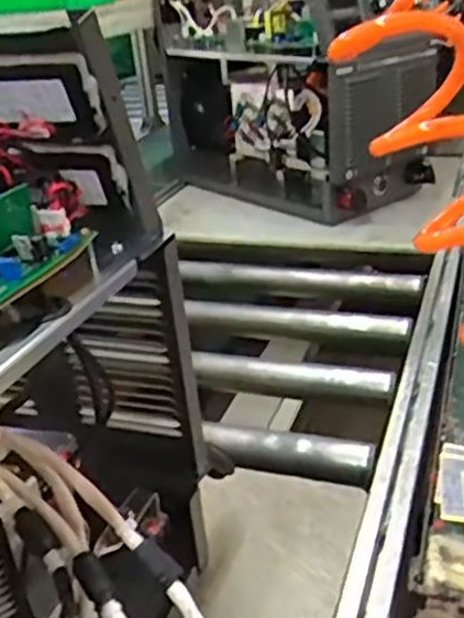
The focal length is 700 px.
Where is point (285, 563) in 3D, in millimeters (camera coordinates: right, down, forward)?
(46, 219, 596)

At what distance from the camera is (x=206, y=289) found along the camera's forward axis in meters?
1.319

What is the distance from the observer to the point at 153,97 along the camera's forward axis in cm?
229.9

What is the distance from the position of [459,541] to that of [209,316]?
0.638m

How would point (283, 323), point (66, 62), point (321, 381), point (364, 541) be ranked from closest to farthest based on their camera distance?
point (66, 62), point (364, 541), point (321, 381), point (283, 323)

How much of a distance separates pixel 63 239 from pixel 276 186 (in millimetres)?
1186

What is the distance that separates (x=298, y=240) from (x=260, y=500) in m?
0.767

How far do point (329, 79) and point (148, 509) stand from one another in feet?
3.002

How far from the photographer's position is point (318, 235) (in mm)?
1367

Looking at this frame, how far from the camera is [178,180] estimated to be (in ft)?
5.794

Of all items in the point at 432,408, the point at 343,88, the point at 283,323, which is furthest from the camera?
the point at 343,88

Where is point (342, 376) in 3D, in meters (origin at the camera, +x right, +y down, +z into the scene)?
(0.144, 0.088, 0.900)

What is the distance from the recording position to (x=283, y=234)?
1.384 metres

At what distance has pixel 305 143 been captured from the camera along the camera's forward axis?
1.400m

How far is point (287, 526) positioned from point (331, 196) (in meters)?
0.918

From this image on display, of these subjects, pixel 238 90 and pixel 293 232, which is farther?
pixel 238 90

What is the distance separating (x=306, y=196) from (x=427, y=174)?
264mm

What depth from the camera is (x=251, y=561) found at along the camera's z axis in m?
0.599

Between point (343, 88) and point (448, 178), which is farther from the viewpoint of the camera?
point (448, 178)

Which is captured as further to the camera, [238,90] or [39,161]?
[238,90]

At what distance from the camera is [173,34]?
1.562 meters

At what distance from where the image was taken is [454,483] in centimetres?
63.0

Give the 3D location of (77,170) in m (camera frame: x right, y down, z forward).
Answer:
(-0.095, -0.085, 0.440)
